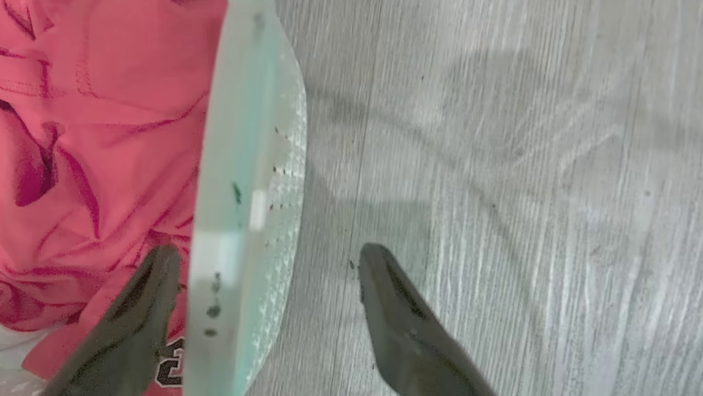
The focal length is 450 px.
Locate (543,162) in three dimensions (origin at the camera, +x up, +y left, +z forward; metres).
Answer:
(0.017, -0.090, 0.235)

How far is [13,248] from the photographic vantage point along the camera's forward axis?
187 mm

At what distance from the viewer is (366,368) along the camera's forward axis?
25.1 centimetres

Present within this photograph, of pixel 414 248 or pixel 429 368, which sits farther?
pixel 414 248

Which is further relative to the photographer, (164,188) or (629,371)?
(629,371)

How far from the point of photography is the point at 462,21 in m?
0.234

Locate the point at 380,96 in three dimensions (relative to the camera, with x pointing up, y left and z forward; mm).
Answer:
(53, -14, 241)

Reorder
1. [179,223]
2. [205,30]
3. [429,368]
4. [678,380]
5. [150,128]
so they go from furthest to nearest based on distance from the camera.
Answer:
[678,380], [179,223], [150,128], [205,30], [429,368]

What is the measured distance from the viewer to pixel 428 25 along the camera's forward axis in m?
0.236

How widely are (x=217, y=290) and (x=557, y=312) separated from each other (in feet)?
0.661

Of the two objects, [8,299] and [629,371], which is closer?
[8,299]

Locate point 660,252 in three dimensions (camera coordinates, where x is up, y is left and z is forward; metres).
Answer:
(-0.025, -0.140, 0.233)

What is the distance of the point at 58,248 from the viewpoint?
0.620 feet

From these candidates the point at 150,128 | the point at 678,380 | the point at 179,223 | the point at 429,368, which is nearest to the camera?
the point at 429,368

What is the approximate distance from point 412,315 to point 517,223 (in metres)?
0.165

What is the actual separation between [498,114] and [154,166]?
0.167m

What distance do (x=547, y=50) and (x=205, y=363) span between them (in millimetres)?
214

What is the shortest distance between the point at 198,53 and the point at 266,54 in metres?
0.075

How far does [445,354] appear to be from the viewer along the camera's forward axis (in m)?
0.080

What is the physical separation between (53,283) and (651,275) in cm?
28.6

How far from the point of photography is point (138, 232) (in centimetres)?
19.2

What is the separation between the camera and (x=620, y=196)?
23.3 centimetres

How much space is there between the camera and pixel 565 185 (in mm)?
235
